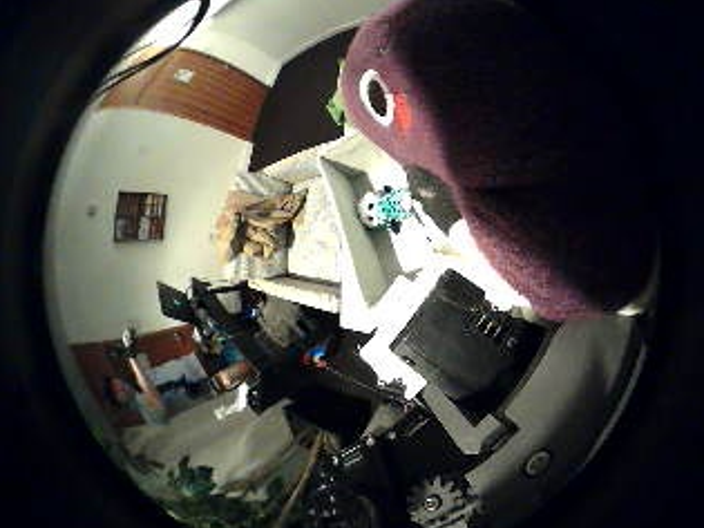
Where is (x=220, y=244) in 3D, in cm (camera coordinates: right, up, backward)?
(-67.7, 9.6, -72.1)

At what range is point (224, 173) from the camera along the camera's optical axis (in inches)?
69.57

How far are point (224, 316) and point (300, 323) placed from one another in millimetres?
465

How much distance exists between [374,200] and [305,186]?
76.3cm

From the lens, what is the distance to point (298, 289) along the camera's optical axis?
0.792m

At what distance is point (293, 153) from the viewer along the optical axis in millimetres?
1598

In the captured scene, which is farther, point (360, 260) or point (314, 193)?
point (314, 193)

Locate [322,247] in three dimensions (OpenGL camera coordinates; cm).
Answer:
(-15.6, 9.0, -89.2)

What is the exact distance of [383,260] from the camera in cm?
40.8

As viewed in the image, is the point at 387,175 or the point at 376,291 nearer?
the point at 376,291

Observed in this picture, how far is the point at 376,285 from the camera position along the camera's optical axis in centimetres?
34.5

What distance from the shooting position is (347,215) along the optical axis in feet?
1.070

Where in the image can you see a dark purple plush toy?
(499,155)

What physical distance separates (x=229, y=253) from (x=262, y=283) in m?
0.281

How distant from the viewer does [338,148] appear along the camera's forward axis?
302mm

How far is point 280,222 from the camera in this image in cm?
86.3

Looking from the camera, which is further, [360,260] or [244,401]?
[244,401]

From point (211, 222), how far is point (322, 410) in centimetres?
246.6
